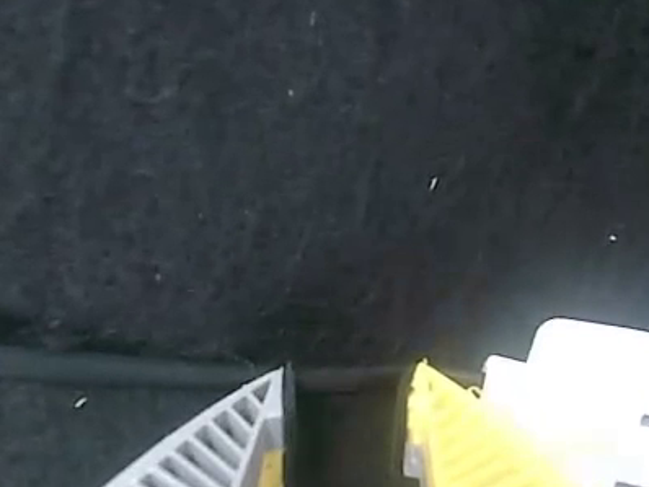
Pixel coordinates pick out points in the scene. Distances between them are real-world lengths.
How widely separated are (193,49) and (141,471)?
0.059m

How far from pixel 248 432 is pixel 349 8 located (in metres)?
0.064

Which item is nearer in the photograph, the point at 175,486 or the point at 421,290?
the point at 175,486

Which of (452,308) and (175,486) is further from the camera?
(452,308)

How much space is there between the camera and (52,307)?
4.41 inches

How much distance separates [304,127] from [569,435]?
0.065m

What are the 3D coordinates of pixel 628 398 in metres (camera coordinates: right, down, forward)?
(0.048, 0.025, 0.115)

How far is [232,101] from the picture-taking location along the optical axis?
11.1cm

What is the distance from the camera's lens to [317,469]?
0.397 ft

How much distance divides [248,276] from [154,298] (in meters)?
0.015

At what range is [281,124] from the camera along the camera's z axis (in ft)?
0.368

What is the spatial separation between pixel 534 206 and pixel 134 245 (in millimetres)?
63

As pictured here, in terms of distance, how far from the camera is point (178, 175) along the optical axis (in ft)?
0.366

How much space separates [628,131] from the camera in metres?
0.119

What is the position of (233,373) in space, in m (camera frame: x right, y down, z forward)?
(-0.014, 0.021, 0.117)

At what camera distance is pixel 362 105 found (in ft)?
0.372

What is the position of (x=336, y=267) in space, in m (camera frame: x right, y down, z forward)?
(0.002, 0.004, 0.116)

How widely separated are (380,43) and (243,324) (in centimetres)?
4.8

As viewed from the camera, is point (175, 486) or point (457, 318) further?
point (457, 318)

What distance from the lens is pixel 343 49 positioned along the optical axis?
0.367ft

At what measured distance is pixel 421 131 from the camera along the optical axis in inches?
4.53
